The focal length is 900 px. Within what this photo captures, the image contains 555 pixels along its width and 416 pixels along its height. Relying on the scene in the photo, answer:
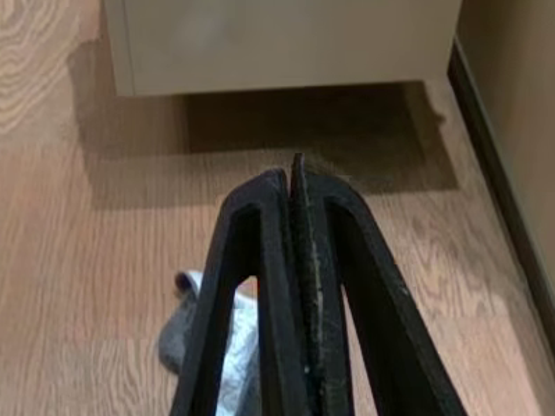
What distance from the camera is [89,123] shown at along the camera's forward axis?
114.2cm

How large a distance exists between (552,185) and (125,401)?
0.470 m

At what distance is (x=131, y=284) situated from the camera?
0.961m

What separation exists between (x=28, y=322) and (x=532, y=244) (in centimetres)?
53.4

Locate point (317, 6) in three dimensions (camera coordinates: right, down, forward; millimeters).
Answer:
(37, -213, 953)

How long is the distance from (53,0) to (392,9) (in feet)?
1.925

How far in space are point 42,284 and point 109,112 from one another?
0.291 metres

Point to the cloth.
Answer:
(241, 370)

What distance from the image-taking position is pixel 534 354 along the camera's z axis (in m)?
0.929

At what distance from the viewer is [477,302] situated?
3.174 ft

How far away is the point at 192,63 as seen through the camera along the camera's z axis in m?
0.984

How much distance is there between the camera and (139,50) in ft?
3.159

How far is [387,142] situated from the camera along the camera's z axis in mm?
1139

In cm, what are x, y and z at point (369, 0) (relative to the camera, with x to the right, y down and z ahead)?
(9.1, -21.9, 95.7)

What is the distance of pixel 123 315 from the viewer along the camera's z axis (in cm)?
93.0
